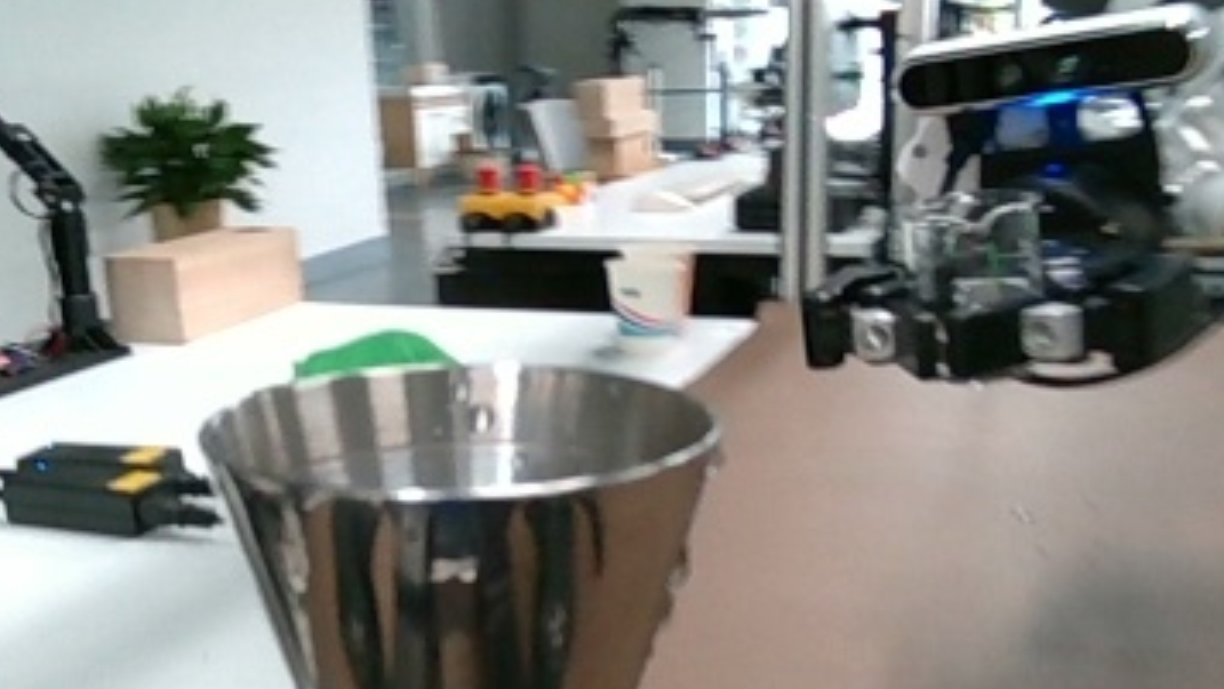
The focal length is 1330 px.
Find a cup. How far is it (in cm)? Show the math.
Position in the image: (649, 275)
Endpoints: (649, 248), (649, 344)
Size in the image = 344 - 248 = 96 px
Physical size ≈ 9.3 cm
Distance from the camera = focal length * physical size / size in the image = 1330 * 9.3 / 96 = 128.8 cm
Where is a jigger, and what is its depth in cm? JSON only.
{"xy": [461, 533], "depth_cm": 10.3}
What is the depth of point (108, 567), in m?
0.785
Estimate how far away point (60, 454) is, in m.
0.902
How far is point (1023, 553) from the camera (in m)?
0.727
